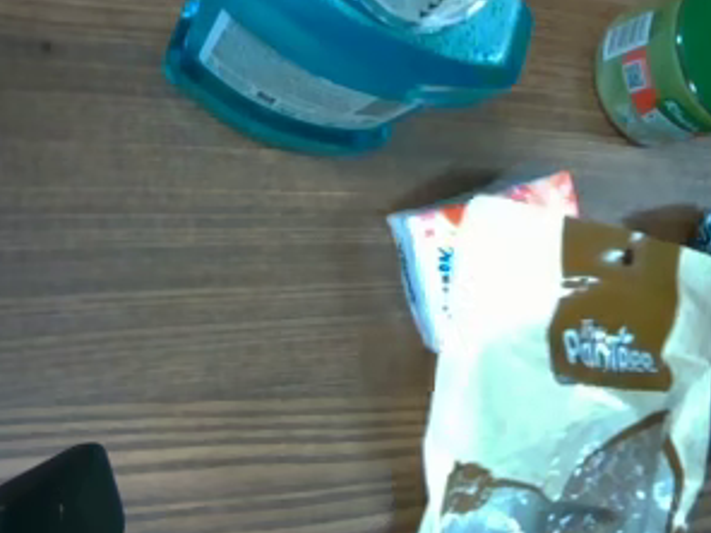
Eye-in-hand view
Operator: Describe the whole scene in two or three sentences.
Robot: Several packaged items lie on a brown wood-grain surface, mostly along the top and right of the view. There is a teal plastic container with a pale label, a green-lidded container, a small white and red packet, and a cream and brown bag with a clear window. A dark object, probably part of the gripper, shows in the lower left corner.
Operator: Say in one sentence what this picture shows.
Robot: It shows a wooden surface seen from above, with a teal plastic container, a green-lidded container, a small packet and a cream and brown bag on it.
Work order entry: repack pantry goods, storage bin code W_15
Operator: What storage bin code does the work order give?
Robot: W_15
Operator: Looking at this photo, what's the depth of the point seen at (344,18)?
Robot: About 15.9 centimetres.
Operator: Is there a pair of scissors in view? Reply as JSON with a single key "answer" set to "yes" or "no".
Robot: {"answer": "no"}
